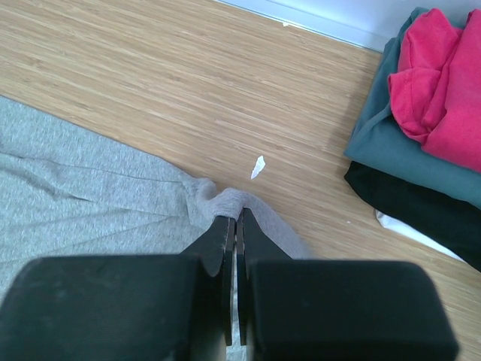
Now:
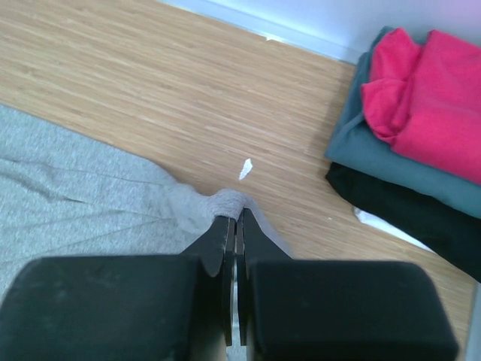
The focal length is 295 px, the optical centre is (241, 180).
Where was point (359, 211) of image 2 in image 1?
[382, 215]
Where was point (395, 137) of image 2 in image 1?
[427, 135]
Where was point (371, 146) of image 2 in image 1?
[398, 144]
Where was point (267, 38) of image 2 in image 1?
[284, 24]
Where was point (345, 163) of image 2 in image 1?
[367, 163]
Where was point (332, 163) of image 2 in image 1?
[352, 162]
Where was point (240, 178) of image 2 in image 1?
[251, 177]
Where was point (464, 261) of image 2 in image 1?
out of view
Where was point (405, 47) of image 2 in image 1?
[441, 31]
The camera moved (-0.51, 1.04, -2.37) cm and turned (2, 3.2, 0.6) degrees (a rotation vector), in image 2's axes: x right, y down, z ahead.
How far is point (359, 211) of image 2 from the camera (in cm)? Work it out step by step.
In image 1: (382, 215)
Lens distortion: small
Corrected for the turn = (382, 215) rotated by (-2, -3.2, -0.6) degrees = (363, 223)
Disparity in y = 223 - 211 = 12 px
Pixels from centre = 223 - 180 = 43 px
Depth = (focal length * move down - pixels from centre * move ahead) / disparity = (295 * 1.04 - 43 * (-2.37)) / 12 = (306.8 - (-101.91)) / 12 = 408.71 / 12 = 34.1 cm
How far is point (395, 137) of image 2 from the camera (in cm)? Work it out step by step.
In image 1: (427, 135)
Lens distortion: small
Corrected for the turn = (427, 135) rotated by (-2, -3.2, -0.6) degrees = (404, 145)
Disparity in x = 404 - 395 = 9 px, too small to triangulate
Depth by eye: about 27.0 cm
